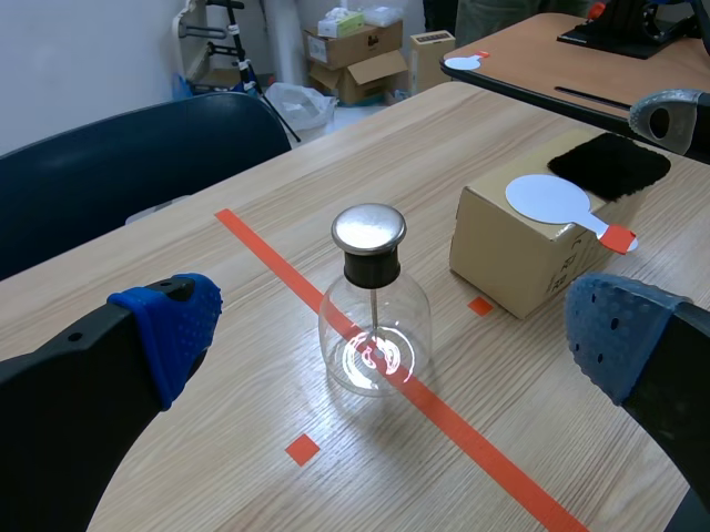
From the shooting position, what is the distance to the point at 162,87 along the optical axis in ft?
5.89

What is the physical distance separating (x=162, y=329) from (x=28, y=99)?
127.4 cm

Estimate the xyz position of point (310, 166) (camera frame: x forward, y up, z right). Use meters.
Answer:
(0.609, 0.151, -0.068)

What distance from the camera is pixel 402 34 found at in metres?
2.29

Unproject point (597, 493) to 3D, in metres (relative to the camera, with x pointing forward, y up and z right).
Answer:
(0.302, -0.154, 0.167)

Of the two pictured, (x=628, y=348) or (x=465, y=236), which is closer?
(x=628, y=348)

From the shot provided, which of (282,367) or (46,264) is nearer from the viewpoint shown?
(282,367)

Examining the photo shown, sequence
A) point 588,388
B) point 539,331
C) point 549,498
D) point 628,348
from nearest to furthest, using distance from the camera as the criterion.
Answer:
1. point 628,348
2. point 549,498
3. point 588,388
4. point 539,331

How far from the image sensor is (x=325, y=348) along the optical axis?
345 mm

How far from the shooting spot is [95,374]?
0.244ft

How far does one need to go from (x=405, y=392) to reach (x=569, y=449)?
130 mm

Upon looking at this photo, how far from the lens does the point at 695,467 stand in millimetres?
75

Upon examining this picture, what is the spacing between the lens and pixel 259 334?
1.353ft

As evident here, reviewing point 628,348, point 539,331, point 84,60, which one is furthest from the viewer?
point 84,60

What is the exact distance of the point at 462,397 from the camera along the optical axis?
0.36 metres

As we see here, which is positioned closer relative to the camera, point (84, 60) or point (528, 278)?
point (528, 278)

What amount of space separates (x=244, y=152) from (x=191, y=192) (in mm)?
100

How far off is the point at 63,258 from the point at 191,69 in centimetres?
188.2

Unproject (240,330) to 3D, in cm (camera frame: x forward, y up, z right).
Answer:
(41.5, -5.3, -11.3)

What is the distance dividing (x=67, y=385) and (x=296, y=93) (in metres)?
2.22

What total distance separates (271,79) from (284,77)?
4.70 inches

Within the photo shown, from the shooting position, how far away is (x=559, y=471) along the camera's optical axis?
314 millimetres

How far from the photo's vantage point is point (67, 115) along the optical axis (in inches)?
45.91
